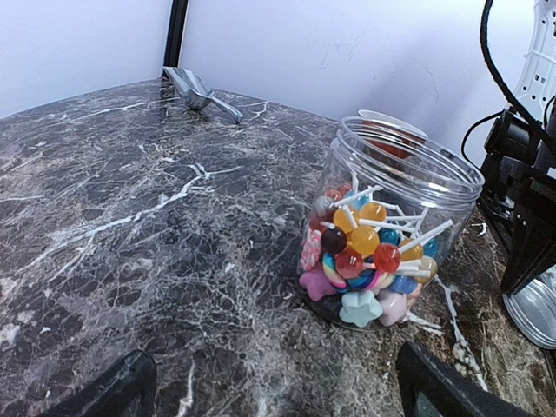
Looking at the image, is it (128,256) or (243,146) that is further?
(243,146)

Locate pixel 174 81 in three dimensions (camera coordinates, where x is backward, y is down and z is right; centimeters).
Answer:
(-43.9, -21.0, -15.8)

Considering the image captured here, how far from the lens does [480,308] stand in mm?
186

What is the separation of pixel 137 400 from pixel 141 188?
7.47 inches

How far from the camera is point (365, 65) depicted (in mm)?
584

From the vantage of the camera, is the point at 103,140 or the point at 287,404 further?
the point at 103,140

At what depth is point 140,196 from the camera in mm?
226

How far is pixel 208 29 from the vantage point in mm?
657

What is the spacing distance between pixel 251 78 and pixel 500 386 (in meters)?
0.731

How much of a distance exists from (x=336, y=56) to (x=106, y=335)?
66.4cm

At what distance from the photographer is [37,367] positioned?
9.4cm

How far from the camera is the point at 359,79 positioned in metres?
0.602

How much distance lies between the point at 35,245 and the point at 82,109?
32.4 centimetres

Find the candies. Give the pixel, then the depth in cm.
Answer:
(365, 252), 13.8 cm

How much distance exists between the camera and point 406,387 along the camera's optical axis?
8.2 centimetres

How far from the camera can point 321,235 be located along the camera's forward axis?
15.5 centimetres

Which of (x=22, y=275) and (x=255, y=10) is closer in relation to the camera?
(x=22, y=275)

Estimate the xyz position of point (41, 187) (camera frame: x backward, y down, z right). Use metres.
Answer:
(-0.205, -0.020, -0.198)
